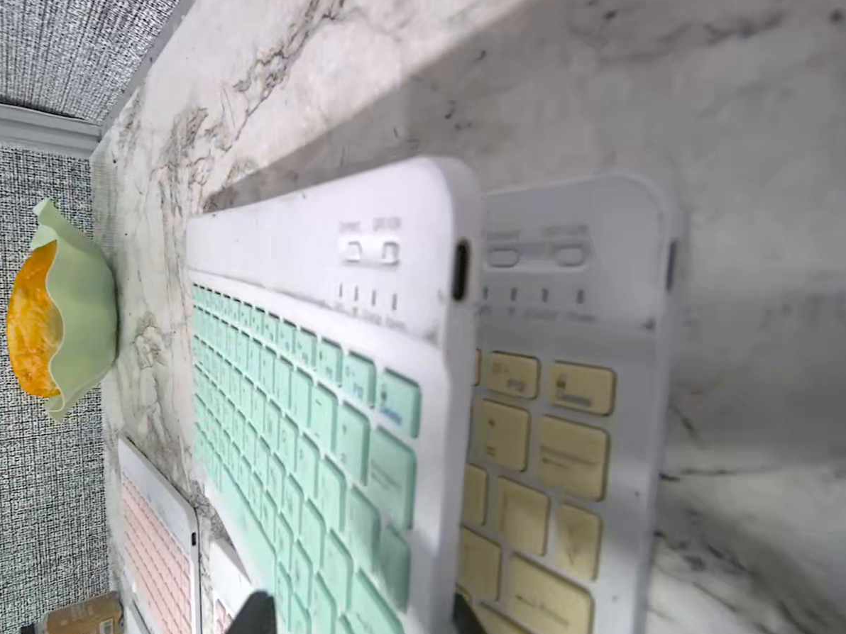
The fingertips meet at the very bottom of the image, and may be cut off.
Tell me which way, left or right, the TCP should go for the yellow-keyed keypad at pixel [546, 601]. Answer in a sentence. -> That's right.
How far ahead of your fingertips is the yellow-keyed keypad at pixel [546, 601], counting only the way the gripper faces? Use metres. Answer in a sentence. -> I'd say 0.016 m.
